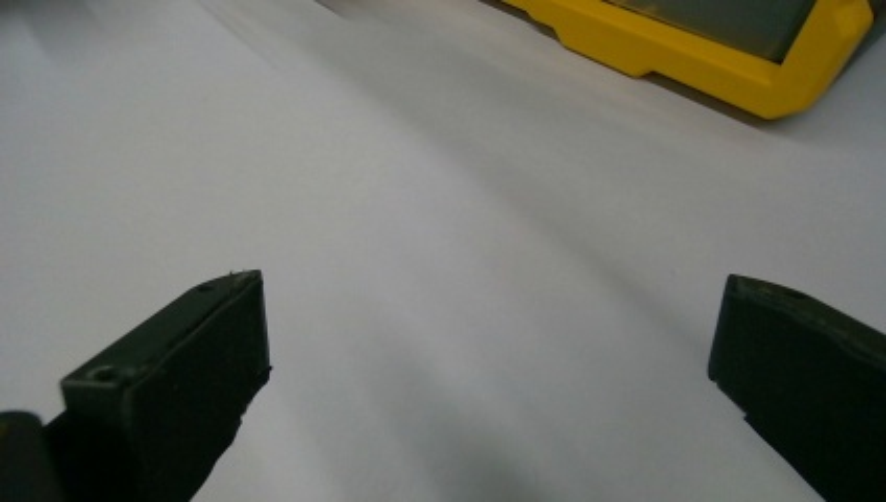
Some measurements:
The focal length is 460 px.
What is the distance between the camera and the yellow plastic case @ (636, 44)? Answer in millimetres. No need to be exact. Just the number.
229
